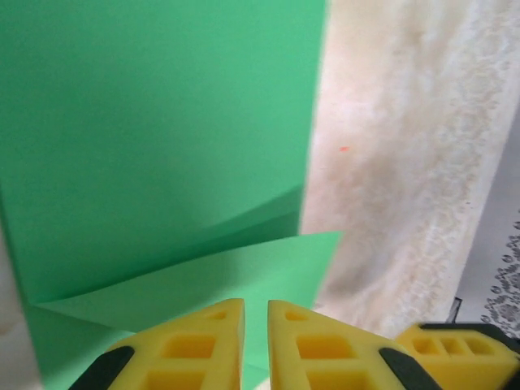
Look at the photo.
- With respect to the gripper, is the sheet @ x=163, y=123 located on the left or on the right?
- It's left for the sheet @ x=163, y=123.
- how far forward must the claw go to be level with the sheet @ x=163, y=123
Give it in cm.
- About 1.2cm along the axis.
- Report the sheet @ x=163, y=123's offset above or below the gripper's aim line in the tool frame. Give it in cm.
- It's 5.3cm up in the gripper's frame.
